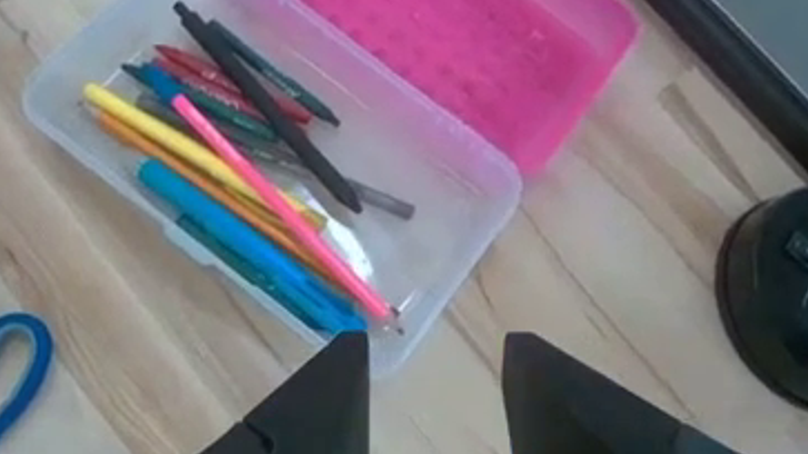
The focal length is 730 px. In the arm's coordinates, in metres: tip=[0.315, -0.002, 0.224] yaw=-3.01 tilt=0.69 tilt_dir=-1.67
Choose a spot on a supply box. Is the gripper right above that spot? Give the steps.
Supply box: pixel (257, 232)
Spot straight below the gripper: (295, 428)
Offset right in the picture ≈ -0.023 m
Offset up in the picture ≈ 0.093 m
Picture right, in the arm's axes = (cos(yaw), sin(yaw)) = (cos(-3.01), sin(-3.01)) = (-0.991, -0.131)
Picture up, in the arm's axes = (-sin(yaw), cos(yaw)) = (0.131, -0.991)
Move = offset right × picture right + offset up × picture up = -0.023 × (-0.991, -0.131) + 0.093 × (0.131, -0.991) = (0.035, -0.089) m
New position = tip + move = (0.315, -0.002) + (0.035, -0.089) = (0.350, -0.091) m
Distance to move = √(0.035² + (-0.089)²) = 0.096 m
Lined up (within 0.02 m)? 0.096 ≥ 0.02, so no
